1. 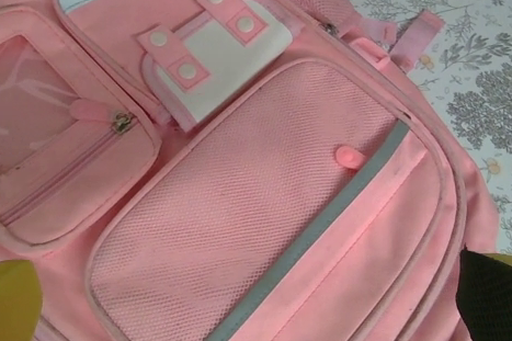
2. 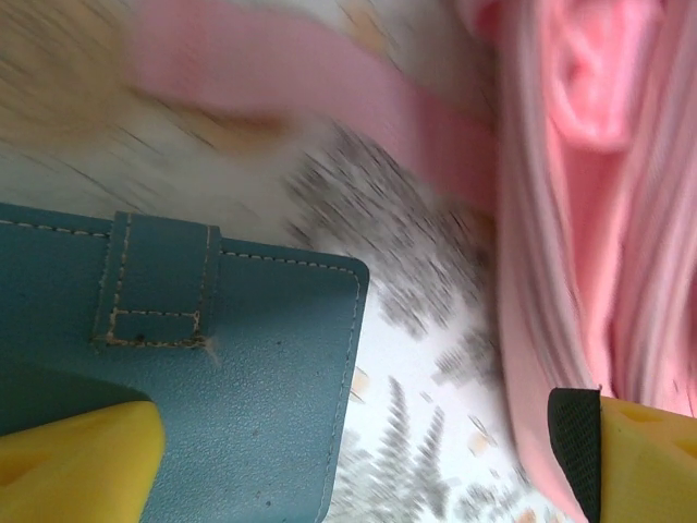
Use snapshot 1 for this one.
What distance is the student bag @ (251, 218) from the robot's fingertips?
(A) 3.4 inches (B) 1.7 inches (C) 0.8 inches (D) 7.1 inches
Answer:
D
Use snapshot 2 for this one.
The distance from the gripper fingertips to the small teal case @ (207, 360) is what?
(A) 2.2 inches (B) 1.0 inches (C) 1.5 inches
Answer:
C
